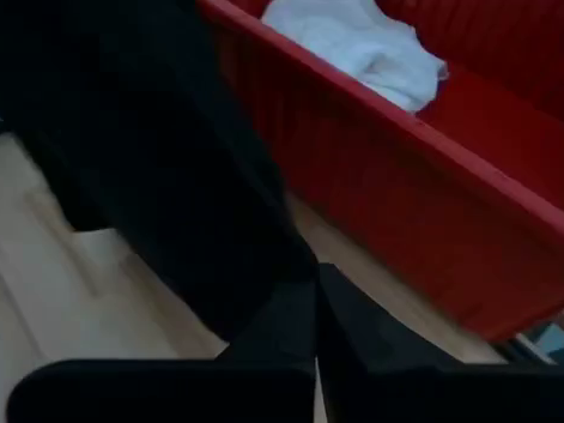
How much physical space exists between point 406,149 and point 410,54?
0.287m

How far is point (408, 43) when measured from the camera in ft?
1.849

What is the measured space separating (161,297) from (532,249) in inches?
14.80

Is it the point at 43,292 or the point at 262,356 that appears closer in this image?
the point at 262,356

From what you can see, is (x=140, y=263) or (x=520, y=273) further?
(x=140, y=263)

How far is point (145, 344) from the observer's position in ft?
1.397

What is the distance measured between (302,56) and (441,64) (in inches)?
13.60

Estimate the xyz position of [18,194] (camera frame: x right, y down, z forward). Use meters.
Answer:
(-0.363, -0.023, 0.525)

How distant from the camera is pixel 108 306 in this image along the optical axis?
0.446 metres

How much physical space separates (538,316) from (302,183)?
0.926 feet

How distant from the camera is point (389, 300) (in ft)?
1.555

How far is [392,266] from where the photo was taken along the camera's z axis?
477 mm

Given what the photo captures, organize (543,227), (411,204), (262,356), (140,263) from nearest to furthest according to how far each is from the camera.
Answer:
(262,356) < (543,227) < (411,204) < (140,263)

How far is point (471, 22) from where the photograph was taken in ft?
1.977

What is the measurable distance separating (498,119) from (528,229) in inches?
14.23

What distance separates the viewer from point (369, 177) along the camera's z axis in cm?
38.1

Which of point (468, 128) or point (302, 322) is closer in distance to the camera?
point (302, 322)

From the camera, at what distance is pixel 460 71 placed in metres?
0.632

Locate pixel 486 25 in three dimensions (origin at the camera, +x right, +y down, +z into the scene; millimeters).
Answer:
(308, -280, 589)

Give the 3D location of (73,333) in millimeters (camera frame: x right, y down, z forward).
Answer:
(-232, 136, 426)

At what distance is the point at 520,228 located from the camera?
0.285 meters

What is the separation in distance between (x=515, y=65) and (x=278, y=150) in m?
0.399

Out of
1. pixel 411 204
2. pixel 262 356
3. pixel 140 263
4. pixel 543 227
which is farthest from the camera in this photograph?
pixel 140 263
